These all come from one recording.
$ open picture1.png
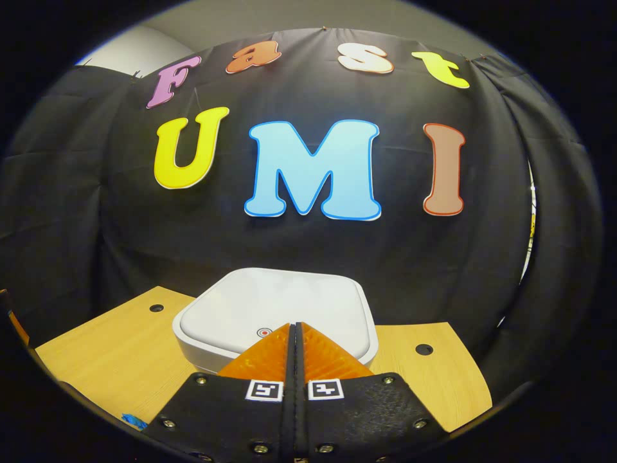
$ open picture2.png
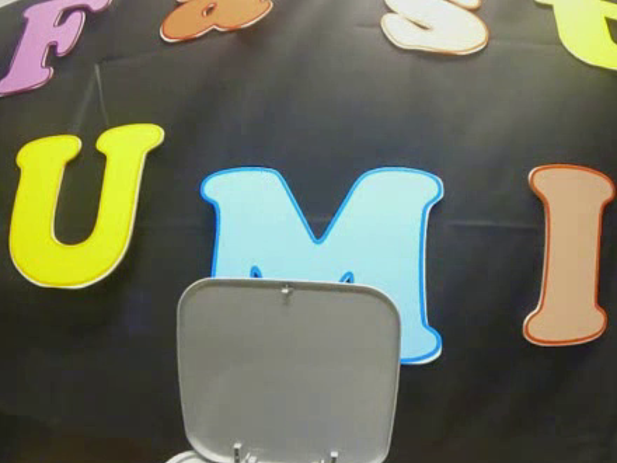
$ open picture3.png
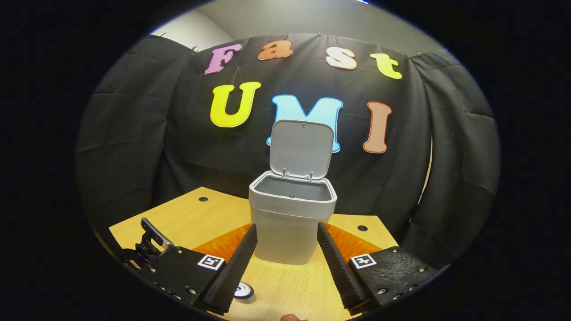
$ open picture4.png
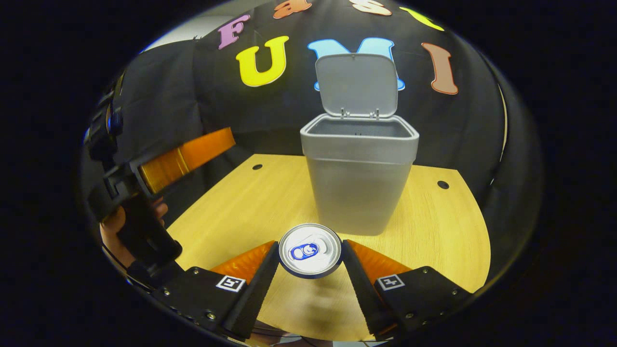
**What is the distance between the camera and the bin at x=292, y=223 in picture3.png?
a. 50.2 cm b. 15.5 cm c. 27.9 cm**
c.

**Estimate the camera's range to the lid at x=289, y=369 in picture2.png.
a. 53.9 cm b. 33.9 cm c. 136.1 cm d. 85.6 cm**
b.

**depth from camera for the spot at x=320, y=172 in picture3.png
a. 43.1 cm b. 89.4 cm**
a.

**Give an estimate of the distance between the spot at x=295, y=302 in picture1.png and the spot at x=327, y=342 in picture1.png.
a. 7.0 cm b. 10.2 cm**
b.

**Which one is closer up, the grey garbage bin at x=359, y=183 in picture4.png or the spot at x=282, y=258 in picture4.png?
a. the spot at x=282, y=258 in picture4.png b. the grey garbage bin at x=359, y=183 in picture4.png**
a.

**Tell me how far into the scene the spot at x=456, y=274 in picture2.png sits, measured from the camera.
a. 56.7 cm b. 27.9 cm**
a.

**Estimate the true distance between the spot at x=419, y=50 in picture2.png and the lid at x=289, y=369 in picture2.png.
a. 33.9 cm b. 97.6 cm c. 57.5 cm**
c.

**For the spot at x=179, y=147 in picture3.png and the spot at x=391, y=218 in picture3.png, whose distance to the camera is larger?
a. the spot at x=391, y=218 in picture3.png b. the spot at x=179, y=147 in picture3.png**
b.

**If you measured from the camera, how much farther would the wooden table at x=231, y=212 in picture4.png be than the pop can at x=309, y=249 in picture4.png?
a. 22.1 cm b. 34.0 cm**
b.

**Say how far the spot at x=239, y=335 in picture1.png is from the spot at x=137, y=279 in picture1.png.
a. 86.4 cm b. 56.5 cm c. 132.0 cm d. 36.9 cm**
a.

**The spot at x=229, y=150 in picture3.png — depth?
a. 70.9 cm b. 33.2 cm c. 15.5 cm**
a.

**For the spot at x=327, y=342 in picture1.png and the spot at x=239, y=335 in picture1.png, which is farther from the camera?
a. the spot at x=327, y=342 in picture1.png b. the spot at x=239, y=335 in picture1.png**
b.

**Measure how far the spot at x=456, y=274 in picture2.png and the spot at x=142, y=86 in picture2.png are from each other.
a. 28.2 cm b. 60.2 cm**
b.

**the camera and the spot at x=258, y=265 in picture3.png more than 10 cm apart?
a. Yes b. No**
a.

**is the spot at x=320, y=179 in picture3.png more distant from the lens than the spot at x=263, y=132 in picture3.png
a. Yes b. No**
b.

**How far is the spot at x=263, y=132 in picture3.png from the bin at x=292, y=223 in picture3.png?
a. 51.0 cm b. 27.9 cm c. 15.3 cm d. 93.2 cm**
a.

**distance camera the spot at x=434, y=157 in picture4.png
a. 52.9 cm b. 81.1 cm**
a.

